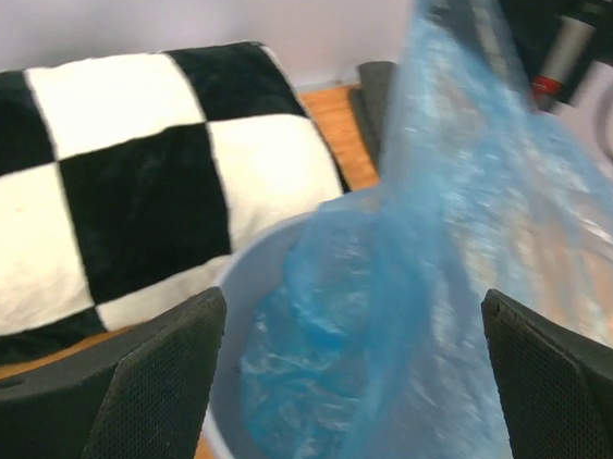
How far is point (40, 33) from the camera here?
611 mm

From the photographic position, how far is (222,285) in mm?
352

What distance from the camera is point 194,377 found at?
0.12m

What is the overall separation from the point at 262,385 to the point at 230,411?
29mm

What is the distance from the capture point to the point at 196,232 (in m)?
0.51

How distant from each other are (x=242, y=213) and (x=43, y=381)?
18.03 inches

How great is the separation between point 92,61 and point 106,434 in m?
0.56

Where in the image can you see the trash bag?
(492, 239)

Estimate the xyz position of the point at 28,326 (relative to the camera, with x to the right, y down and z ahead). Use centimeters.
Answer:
(-26.2, 9.3, 47.1)

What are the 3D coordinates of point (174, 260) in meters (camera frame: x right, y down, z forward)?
(-0.137, 0.033, 0.511)

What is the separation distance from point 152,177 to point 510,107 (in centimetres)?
36.7

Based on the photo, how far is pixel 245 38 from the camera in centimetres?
74.5

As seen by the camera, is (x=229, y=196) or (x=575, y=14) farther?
(x=229, y=196)

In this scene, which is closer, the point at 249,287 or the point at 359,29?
the point at 249,287

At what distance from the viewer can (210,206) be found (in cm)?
51.4

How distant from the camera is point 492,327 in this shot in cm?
13.0

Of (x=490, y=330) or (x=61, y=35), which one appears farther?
(x=61, y=35)

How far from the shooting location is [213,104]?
0.54 m
